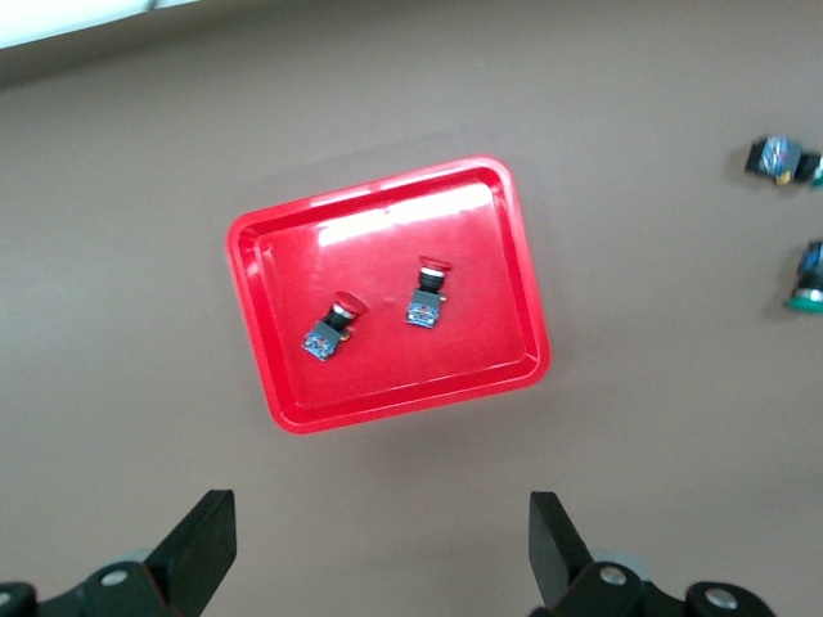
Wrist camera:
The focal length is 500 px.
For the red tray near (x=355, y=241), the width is 13.0 in.
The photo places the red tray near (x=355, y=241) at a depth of 23.0 in.
